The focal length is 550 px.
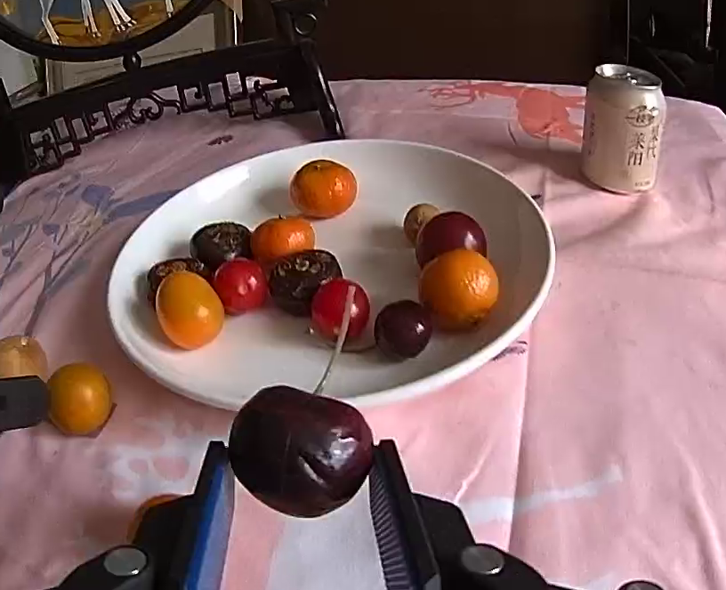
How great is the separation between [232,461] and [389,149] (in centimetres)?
32.2

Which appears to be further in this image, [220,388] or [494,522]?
[220,388]

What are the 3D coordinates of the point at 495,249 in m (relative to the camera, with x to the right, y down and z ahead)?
(0.079, -0.027, 0.319)

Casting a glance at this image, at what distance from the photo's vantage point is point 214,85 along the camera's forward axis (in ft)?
1.713

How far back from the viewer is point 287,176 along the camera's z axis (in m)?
0.401

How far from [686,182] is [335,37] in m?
0.931

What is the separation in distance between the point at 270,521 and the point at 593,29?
3.545 ft

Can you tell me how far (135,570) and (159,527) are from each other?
0.014 m

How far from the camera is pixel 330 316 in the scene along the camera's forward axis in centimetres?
26.5

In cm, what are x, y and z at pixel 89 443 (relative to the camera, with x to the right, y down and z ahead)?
(-13.7, 7.5, 24.4)

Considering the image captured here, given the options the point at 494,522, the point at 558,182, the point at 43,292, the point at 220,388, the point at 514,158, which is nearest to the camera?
the point at 494,522

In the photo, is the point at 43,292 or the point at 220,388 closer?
the point at 220,388

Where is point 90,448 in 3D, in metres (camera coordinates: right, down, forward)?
(-0.135, 0.076, 0.241)

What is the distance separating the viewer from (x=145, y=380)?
10.84 inches

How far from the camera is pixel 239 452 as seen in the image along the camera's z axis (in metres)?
0.109

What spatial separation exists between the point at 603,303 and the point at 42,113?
546 millimetres

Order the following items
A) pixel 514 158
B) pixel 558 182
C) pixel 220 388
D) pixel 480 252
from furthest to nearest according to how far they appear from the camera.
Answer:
pixel 514 158, pixel 558 182, pixel 480 252, pixel 220 388

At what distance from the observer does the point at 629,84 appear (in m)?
0.344

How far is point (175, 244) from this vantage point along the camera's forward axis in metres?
0.351

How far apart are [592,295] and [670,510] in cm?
13.7

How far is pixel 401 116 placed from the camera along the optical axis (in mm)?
532

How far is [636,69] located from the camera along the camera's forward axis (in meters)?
0.365

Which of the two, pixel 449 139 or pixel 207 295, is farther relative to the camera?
pixel 449 139
